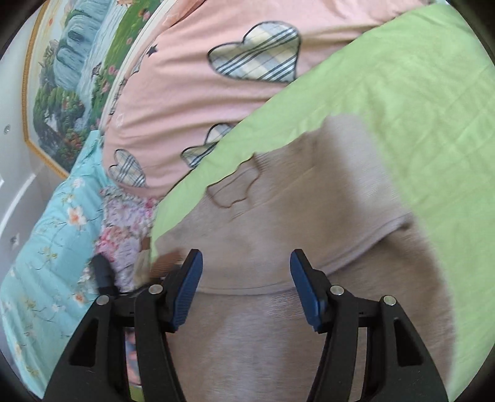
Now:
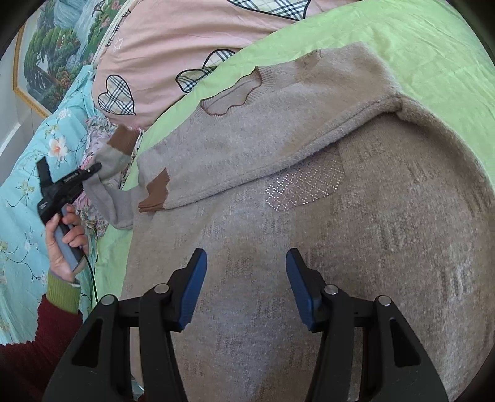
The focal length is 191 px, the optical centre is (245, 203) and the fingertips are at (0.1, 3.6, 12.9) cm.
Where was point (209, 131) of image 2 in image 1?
[218, 225]
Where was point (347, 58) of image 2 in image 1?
[342, 146]
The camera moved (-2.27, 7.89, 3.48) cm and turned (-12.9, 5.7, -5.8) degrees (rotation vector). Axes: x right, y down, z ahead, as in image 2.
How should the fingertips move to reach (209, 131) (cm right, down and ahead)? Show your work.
In image 1: (218, 225)
Lens distortion: too large to triangulate
Depth ≈ 30.2 cm
Right of the camera ≈ -6.0 cm
Down from the camera ≈ -12.2 cm
Offset = (right, down, depth) − fingertips = (-6.0, -12.2, 30.2) − (0.1, 3.6, 12.9) = (-6.1, -15.8, 17.3) cm
Would the fingertips close on that exact spot? no
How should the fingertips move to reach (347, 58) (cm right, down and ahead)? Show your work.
In image 1: (342, 146)
Lens distortion: too large to triangulate
Depth ≈ 15.7 cm
Right of the camera ≈ 12.7 cm
Down from the camera ≈ -18.0 cm
Offset = (right, down, depth) − fingertips = (12.7, -18.0, 15.7) − (0.1, 3.6, 12.9) = (12.6, -21.6, 2.8) cm
Would the fingertips close on that exact spot? no
